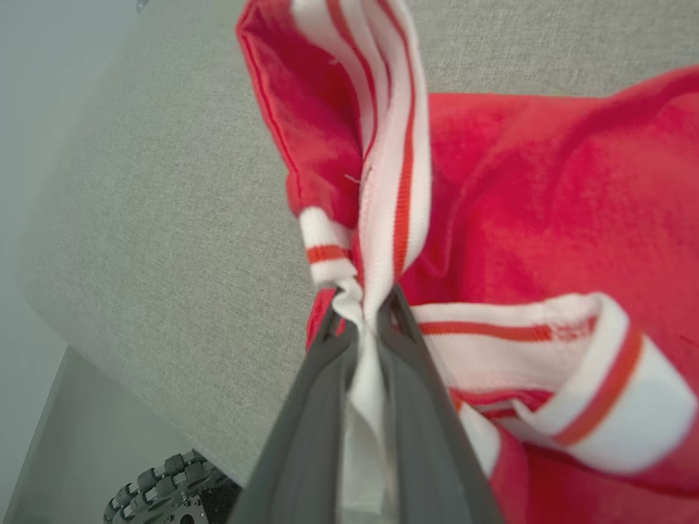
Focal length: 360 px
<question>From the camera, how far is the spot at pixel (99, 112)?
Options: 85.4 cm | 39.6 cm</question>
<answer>39.6 cm</answer>
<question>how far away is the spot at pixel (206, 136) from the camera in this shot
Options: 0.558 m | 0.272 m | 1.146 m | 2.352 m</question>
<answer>0.272 m</answer>
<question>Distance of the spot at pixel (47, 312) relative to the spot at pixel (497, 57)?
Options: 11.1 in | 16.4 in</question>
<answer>16.4 in</answer>
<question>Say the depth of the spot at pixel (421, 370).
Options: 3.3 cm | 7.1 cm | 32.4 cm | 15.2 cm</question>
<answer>7.1 cm</answer>
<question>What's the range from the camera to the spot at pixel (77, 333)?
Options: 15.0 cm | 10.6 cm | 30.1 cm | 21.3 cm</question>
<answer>30.1 cm</answer>
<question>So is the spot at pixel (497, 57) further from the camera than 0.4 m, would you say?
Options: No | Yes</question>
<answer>No</answer>
